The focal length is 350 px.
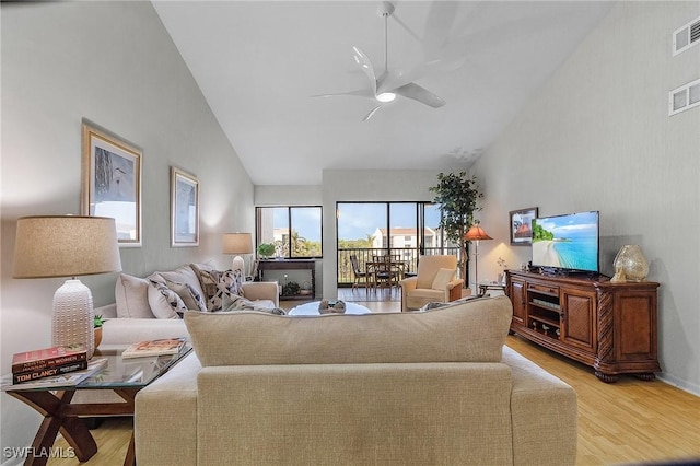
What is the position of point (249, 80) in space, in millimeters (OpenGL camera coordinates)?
(-1191, 1816, -4113)

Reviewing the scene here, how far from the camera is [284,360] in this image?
114 cm

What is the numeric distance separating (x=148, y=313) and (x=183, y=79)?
265cm

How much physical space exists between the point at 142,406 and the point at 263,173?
19.3ft

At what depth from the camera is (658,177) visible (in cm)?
273

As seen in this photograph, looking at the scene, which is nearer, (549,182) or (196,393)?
(196,393)

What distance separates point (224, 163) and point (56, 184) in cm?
324

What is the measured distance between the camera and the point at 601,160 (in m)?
3.31

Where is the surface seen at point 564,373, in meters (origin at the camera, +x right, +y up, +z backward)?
(1.83, -1.20, -2.94)

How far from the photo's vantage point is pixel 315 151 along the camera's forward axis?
575cm

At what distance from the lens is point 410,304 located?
4.84m

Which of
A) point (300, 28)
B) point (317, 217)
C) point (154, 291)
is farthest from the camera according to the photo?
point (317, 217)

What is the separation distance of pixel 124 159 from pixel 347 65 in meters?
2.47

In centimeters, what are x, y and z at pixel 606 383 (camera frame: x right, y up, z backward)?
(200, -117, -270)

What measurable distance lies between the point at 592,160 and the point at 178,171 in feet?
13.8

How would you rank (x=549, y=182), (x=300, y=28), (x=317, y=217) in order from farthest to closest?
(x=317, y=217) > (x=549, y=182) > (x=300, y=28)

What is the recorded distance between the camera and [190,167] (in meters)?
4.03

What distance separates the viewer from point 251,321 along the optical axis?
116cm

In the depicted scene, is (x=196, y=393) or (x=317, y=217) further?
(x=317, y=217)

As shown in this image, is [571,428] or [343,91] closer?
[571,428]

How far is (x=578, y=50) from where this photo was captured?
11.8 feet

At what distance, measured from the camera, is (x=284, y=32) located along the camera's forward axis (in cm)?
346

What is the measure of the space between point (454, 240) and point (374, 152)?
2.04 metres
